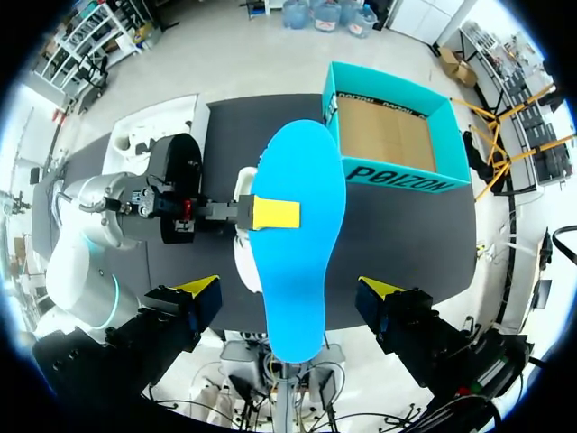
- If I'm looking through this camera, how far away is the spot at pixel x=233, y=95?
- 54.1 inches
- Is the distance from the camera to the spot at pixel x=357, y=215 smaller than the distance from the camera to the spot at pixel x=374, y=325?
- no
- Please report the distance between the lens and the spot at pixel x=152, y=225.
- 5.3 inches
- Not the pixel distance, the real one: how far is the spot at pixel x=374, y=325 from the spot at pixel x=357, y=215?
- 17.0 inches
- distance camera the spot at pixel x=410, y=137
- 19.6 inches
- What's farther from the viewpoint: the spot at pixel x=194, y=129 or the spot at pixel x=325, y=59?
- the spot at pixel x=325, y=59
- Judging from the image, how far is the spot at pixel x=325, y=59 from the spot at pixel x=152, y=225?
- 79.5 inches
- What distance is there between the spot at pixel x=410, y=137 and the spot at pixel x=233, y=95?
- 57.4 inches
